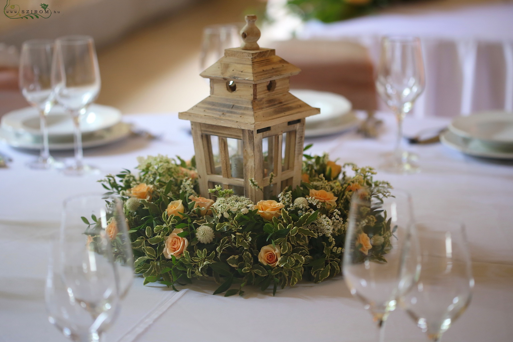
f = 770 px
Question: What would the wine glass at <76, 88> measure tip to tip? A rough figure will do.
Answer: 0.2 m

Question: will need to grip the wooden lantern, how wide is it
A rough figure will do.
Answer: 0.2 m

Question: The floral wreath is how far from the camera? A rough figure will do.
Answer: 1.0 m

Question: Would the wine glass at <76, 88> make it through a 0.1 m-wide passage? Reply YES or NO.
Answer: YES

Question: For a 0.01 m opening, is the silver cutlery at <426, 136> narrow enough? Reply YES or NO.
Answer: NO

